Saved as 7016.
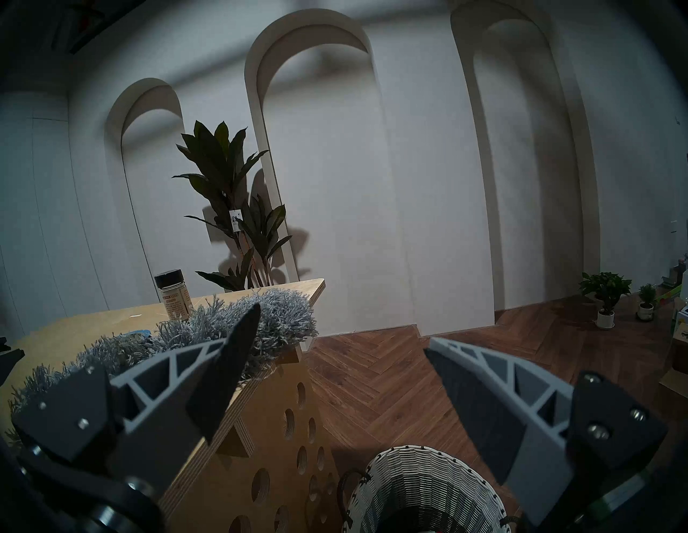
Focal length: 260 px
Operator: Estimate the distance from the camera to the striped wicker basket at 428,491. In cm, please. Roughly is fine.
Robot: Estimated at 59 cm.
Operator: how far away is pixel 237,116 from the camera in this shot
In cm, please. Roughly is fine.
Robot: It's about 154 cm away.
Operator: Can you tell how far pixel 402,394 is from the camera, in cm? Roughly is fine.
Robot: About 123 cm from the camera.
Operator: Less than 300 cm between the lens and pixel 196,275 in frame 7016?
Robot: yes
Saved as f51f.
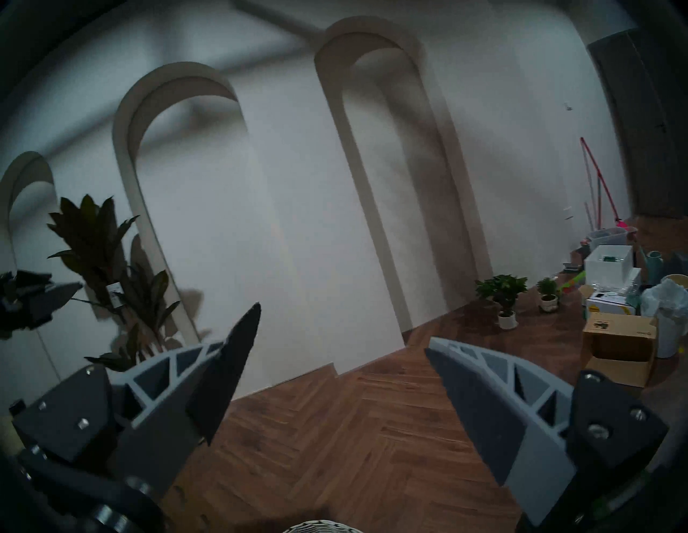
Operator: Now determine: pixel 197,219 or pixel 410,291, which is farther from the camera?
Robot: Probably pixel 410,291.
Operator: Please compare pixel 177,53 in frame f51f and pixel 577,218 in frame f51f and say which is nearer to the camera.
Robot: Should be pixel 177,53 in frame f51f.
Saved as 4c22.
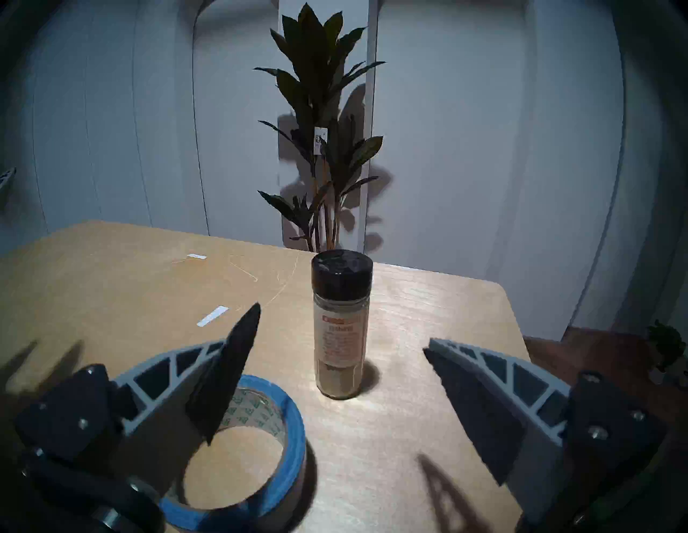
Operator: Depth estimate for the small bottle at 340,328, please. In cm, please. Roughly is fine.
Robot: It's about 18 cm away.
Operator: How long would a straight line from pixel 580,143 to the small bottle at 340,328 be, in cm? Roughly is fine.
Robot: Close to 153 cm.
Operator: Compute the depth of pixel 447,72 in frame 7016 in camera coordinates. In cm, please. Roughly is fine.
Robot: Close to 135 cm.
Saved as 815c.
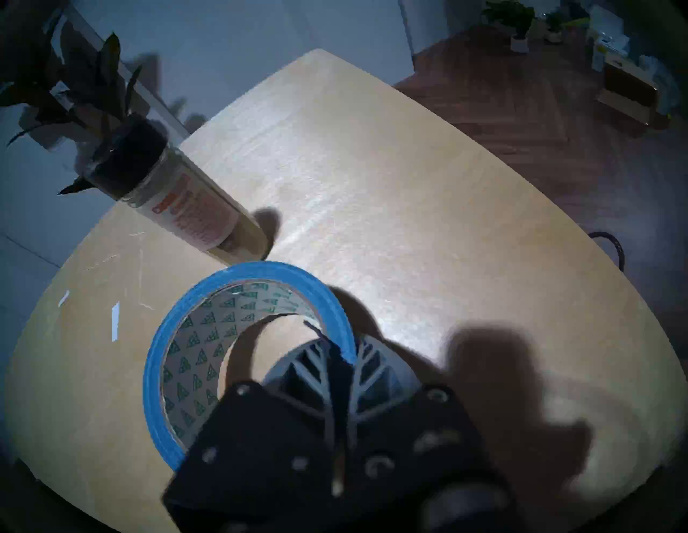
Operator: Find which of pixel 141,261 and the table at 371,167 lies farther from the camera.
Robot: The farther one is pixel 141,261.
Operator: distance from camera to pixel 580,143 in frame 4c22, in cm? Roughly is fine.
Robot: About 100 cm from the camera.
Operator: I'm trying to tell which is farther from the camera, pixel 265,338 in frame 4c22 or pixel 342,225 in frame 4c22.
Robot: pixel 342,225 in frame 4c22
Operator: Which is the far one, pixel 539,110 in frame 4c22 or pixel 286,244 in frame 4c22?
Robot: Pixel 286,244 in frame 4c22 is more distant.
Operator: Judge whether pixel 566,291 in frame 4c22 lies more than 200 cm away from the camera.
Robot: no
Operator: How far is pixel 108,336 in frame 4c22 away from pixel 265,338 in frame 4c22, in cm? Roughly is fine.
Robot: Roughly 19 cm.
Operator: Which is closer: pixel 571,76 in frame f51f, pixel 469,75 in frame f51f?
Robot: That would be pixel 469,75 in frame f51f.
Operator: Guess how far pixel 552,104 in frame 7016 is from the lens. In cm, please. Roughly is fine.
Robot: Close to 145 cm.
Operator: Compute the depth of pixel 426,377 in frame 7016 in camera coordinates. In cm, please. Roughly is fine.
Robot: Its depth is about 132 cm.
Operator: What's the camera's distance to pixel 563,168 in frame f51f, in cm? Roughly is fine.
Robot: The camera is 212 cm from pixel 563,168 in frame f51f.
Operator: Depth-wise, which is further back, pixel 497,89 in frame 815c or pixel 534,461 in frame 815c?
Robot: That's pixel 497,89 in frame 815c.
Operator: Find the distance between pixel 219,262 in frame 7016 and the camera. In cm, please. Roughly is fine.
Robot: Roughly 178 cm from the viewpoint.
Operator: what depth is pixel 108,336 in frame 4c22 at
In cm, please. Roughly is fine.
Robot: It's about 26 cm away.
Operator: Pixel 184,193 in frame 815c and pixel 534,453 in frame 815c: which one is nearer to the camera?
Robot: The nearer one is pixel 534,453 in frame 815c.
